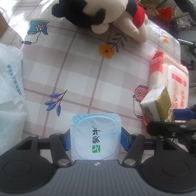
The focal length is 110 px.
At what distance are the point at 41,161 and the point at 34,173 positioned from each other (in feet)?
0.036

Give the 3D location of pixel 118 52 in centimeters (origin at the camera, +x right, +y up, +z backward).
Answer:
(4.5, 10.2, -23.5)

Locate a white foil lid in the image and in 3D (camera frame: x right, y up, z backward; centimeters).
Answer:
(95, 138), at (-0.2, -4.4, -11.8)

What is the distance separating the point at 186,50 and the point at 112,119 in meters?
1.520

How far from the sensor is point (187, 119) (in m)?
0.139

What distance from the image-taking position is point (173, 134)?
0.098 metres

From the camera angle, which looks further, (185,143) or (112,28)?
(112,28)

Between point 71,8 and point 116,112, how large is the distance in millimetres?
217

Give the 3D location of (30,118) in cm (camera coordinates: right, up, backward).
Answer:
(-12.9, -3.8, -18.3)

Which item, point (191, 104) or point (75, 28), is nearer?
point (75, 28)

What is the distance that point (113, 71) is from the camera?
0.230 m

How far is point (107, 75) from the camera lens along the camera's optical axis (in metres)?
0.226

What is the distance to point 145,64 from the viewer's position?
25.2 cm

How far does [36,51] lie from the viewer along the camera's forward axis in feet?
0.625

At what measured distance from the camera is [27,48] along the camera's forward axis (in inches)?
7.29

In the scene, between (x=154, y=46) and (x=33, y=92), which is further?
(x=154, y=46)

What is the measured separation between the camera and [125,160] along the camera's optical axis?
0.060 meters

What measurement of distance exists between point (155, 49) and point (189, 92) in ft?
2.767
